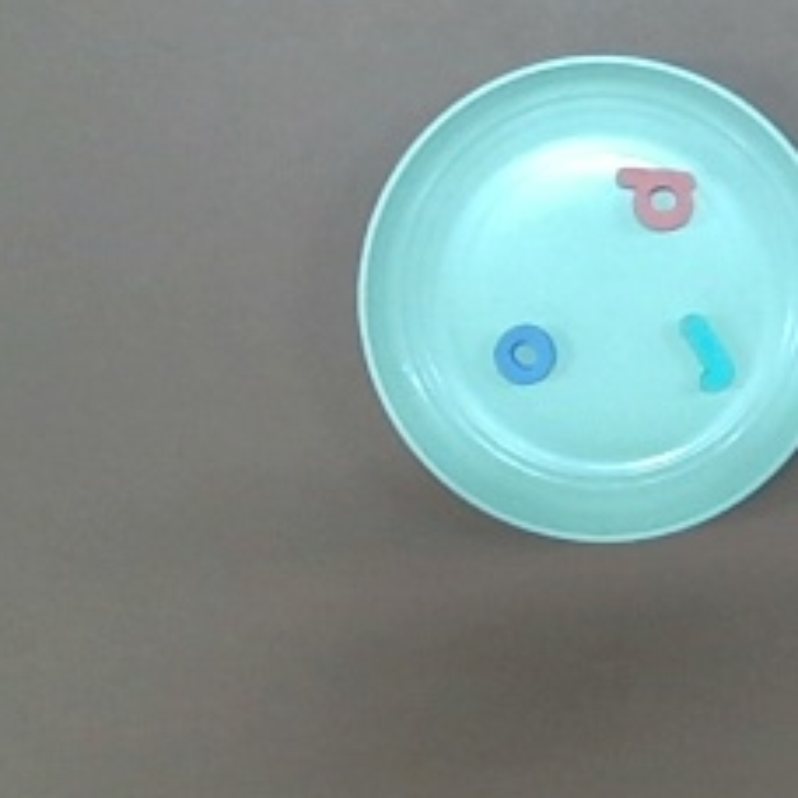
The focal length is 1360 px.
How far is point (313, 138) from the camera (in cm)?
57.0
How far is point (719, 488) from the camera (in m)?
0.559
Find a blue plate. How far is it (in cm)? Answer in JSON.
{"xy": [603, 288], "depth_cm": 56.8}
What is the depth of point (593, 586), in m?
0.589
